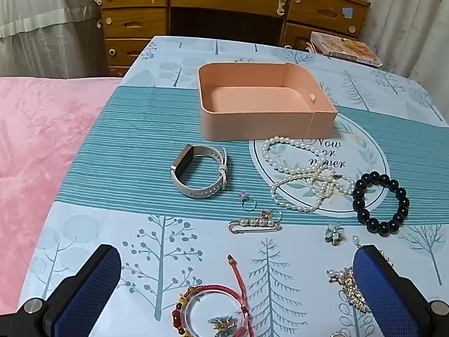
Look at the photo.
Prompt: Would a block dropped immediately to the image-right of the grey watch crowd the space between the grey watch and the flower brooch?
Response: Yes

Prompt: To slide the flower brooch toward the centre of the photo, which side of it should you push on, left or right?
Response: Right

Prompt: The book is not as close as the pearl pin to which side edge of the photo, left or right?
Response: Left

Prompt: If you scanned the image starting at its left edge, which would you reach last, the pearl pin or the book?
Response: The book

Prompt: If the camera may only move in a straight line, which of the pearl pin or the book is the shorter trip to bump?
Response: The pearl pin

